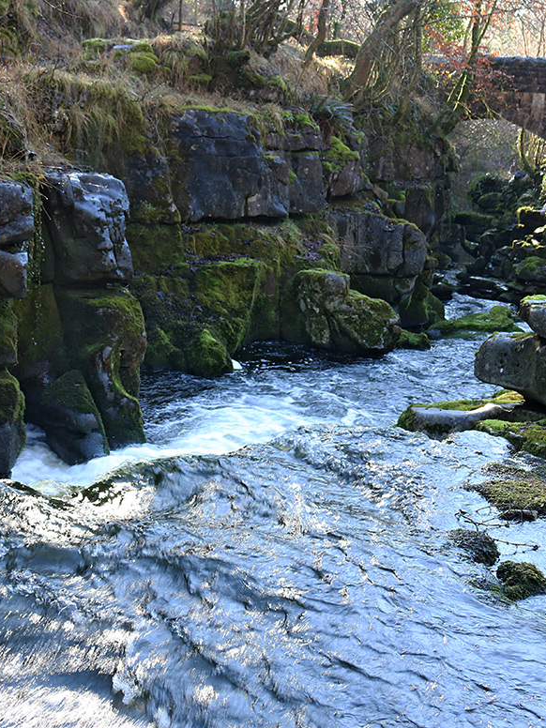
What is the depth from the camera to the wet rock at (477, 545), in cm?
341.0
